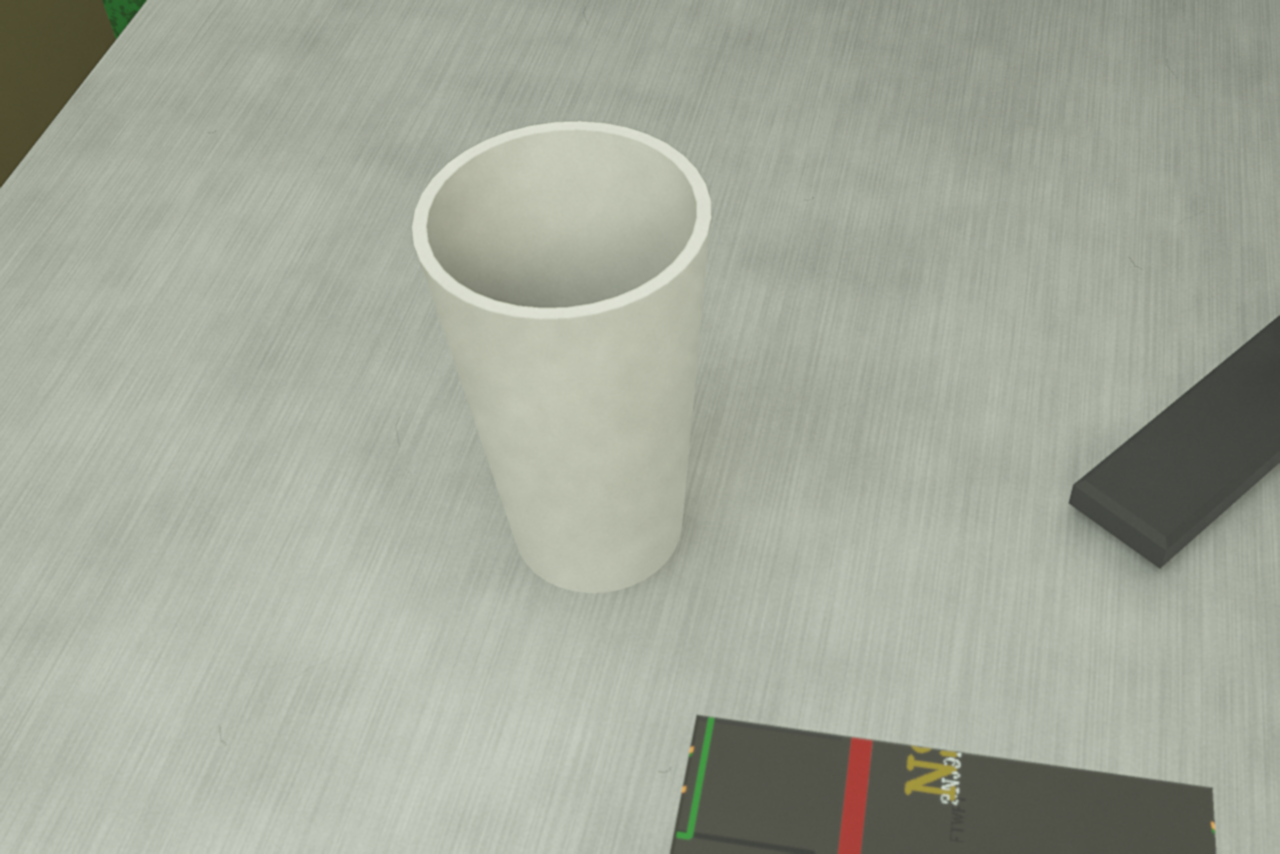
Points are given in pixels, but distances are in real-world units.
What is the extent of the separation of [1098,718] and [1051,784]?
0.086 m

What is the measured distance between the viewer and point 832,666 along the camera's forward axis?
38.8 cm

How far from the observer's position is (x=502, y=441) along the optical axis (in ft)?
1.189

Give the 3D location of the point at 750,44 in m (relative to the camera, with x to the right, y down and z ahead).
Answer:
(0.041, -0.141, 0.568)

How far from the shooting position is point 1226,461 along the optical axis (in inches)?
16.14

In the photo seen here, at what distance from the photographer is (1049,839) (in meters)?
0.288

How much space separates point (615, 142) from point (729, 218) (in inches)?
5.89

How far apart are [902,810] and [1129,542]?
0.468 ft

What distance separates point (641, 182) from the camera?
36.2 cm

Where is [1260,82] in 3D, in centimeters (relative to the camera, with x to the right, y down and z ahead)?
(21.7, -12.0, 53.7)

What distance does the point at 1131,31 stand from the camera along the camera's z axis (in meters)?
0.561

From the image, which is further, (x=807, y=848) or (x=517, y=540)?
(x=517, y=540)

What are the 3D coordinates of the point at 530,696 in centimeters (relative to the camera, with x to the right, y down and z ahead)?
(-2.8, 6.8, 38.7)

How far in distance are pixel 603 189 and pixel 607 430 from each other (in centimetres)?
6.1

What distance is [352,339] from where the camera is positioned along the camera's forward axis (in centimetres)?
47.5

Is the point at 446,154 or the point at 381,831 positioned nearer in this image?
the point at 381,831

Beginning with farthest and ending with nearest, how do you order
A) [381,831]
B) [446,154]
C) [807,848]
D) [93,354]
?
1. [446,154]
2. [93,354]
3. [381,831]
4. [807,848]

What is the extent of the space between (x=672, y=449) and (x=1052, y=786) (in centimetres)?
12.4

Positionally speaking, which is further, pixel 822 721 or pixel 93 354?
pixel 93 354

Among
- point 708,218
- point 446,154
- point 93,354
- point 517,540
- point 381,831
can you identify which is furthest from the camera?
point 446,154

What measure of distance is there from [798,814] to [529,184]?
16.2cm

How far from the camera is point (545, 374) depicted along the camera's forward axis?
1.091 feet

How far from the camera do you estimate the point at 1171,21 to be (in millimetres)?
564
